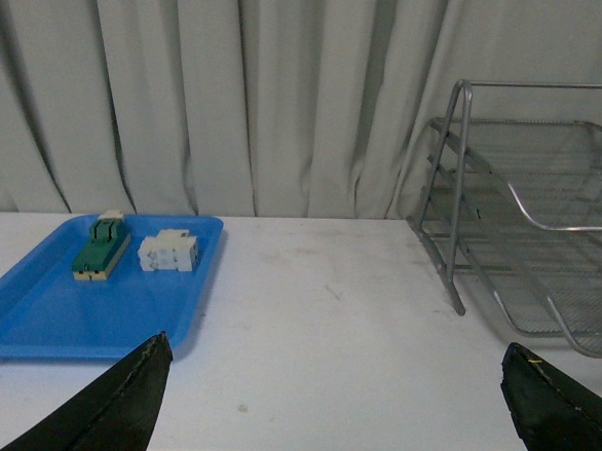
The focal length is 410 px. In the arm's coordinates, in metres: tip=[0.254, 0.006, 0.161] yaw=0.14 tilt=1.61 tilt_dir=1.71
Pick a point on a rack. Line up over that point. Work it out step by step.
Rack: at (540, 227)
Going straight down, the gripper lands: below the image
Gap right in the image ≈ 0.235 m
Gap up in the image ≈ 0.284 m
Image right, in the arm's axes = (cos(yaw), sin(yaw)) = (cos(0.14), sin(0.14)) = (0.990, 0.140)
Image up, in the arm's axes = (-sin(yaw), cos(yaw)) = (-0.140, 0.990)
Move = gap right × image right + gap up × image up = 0.235 × (0.990, 0.140) + 0.284 × (-0.140, 0.990) = (0.193, 0.314) m
Goal = tip + move = (0.254, 0.006) + (0.193, 0.314) = (0.447, 0.320) m
Distance to move = √(0.193² + 0.314²) = 0.369 m
Lined up before the move (within 0.02 m)? 0.369 ≥ 0.02, so no
